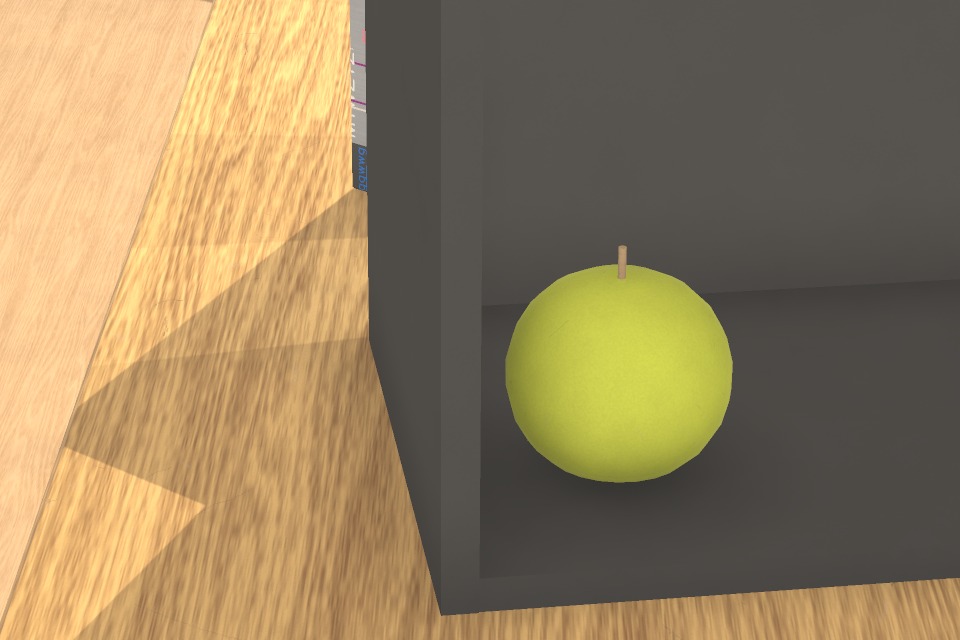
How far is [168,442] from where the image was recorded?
867 millimetres

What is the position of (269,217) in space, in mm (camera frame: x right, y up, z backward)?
(-84, 41, -1045)

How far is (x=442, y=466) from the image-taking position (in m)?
0.75

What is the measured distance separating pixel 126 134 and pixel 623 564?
222.2 cm

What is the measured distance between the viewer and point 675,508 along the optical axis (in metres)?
0.81

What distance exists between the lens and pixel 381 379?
2.965ft

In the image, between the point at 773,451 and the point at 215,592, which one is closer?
the point at 215,592

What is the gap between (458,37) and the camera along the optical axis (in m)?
0.69

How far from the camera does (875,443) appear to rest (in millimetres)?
845

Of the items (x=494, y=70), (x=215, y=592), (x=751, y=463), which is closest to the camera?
(x=215, y=592)

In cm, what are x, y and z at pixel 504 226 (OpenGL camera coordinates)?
(0.9, 3.3, -92.9)

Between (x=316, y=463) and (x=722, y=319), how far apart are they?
0.545 feet

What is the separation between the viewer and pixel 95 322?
2477 millimetres

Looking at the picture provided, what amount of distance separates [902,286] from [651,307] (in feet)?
0.65

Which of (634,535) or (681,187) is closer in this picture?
(634,535)

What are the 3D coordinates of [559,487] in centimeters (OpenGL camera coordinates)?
(2.5, -5.2, -81.7)

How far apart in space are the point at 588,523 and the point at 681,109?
18.8 centimetres

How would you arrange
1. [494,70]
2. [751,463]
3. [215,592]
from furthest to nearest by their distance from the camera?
[494,70], [751,463], [215,592]

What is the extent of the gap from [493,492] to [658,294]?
81 millimetres

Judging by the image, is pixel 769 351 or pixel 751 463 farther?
pixel 769 351

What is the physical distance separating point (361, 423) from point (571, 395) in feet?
0.38

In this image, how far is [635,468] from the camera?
31.36 inches

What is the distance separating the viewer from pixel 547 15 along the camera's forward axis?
89.9cm
